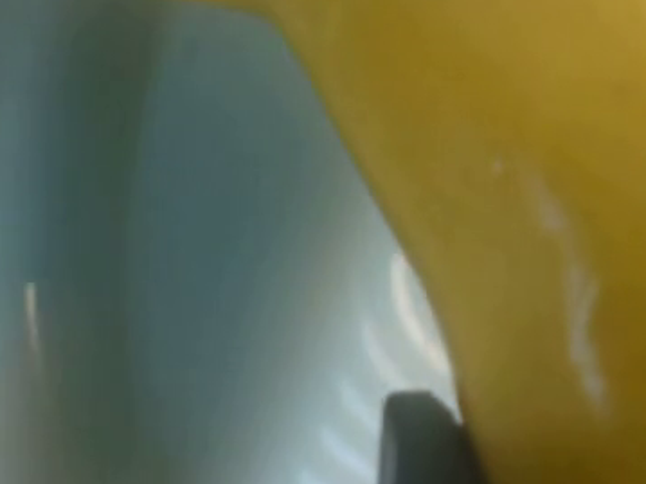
**ok so the spot at 54,144 and the spot at 407,335, which one is further away from the camera in this shot
Reply in plain English.**
The spot at 407,335 sits farther back.

**How far from the camera would you say the spot at 157,155 is, in centimetres? Reply in plain English.**
Approximately 15.6 centimetres.

**Is it more than 30 centimetres from the camera to the spot at 146,243? Reply YES or NO.**
NO

**what is distance between the spot at 125,436 and the spot at 407,335
[centimetres] Reply in plain English.**
I get 4.8 centimetres.

**Tell me the distance from the viewpoint to the spot at 364,220. [centimetres] Reply in plain English.**
16.9 centimetres or so.

